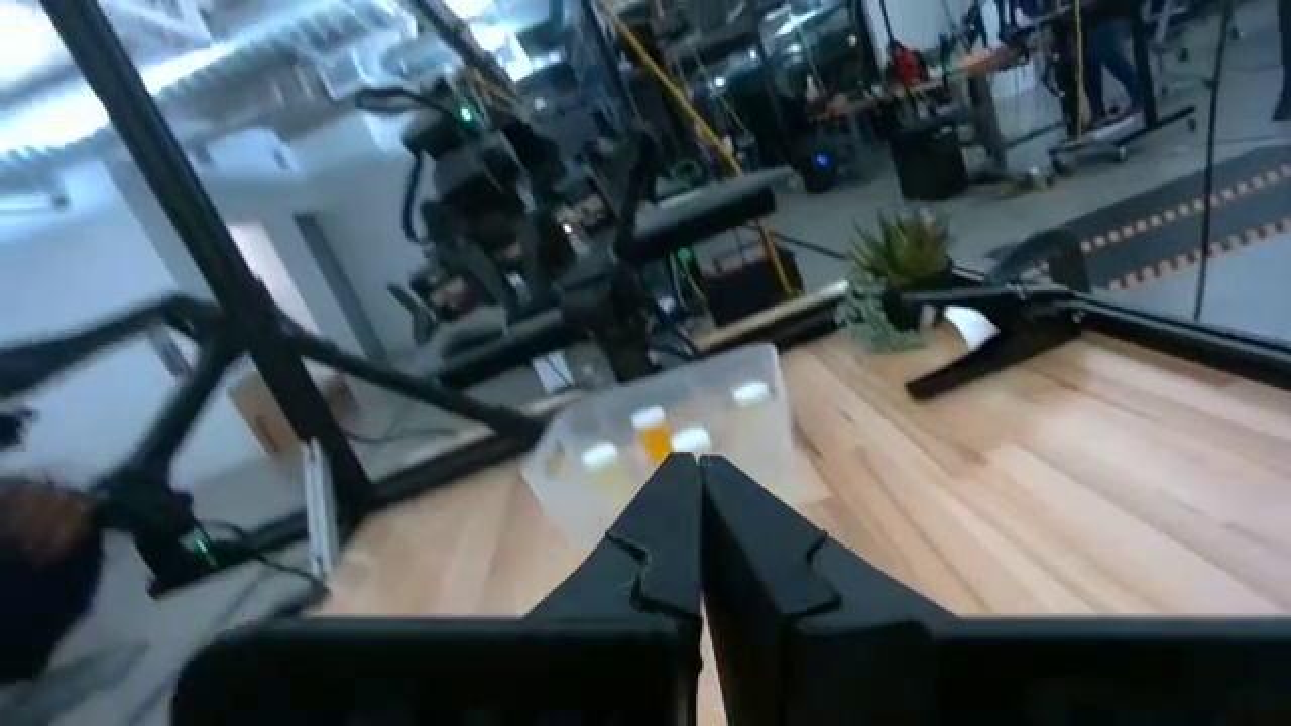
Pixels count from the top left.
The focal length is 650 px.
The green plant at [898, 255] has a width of 8.6cm.
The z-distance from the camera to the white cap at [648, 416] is 53.6cm.
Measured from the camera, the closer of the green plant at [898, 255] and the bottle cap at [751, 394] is the bottle cap.
